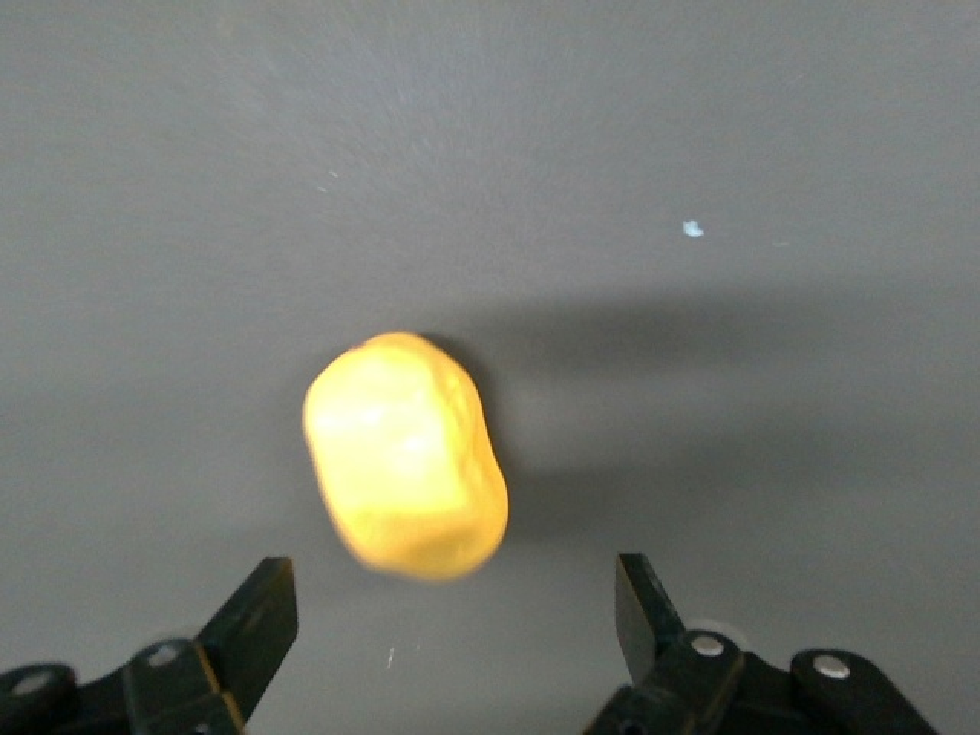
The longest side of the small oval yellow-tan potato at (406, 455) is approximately 0.086 meters.
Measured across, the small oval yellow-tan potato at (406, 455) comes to 0.060 meters.
